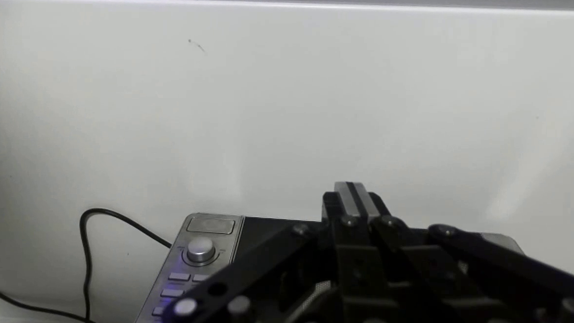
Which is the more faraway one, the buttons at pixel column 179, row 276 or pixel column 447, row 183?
Pixel column 447, row 183.
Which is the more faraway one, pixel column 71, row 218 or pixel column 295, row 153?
Pixel column 71, row 218.
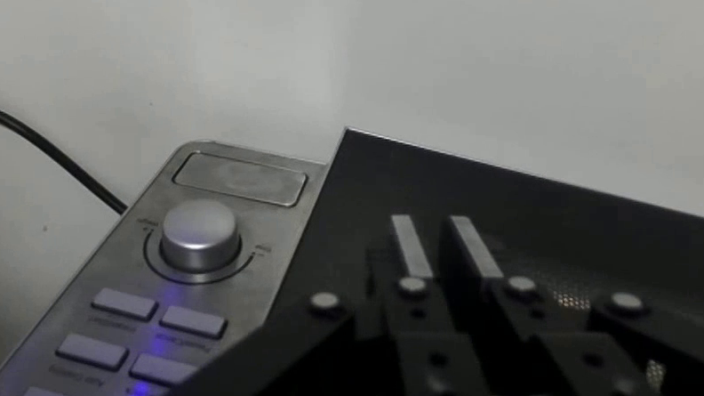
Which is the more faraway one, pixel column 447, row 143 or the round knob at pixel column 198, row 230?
Pixel column 447, row 143.
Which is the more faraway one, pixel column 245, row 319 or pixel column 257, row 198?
Pixel column 257, row 198.
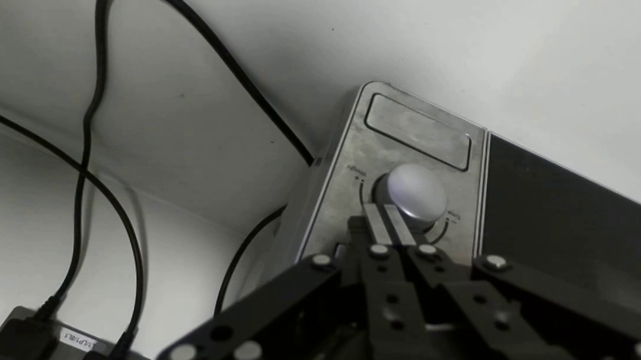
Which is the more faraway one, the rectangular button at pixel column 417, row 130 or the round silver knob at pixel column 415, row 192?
The rectangular button.
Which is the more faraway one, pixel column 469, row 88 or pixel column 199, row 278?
Pixel column 199, row 278.
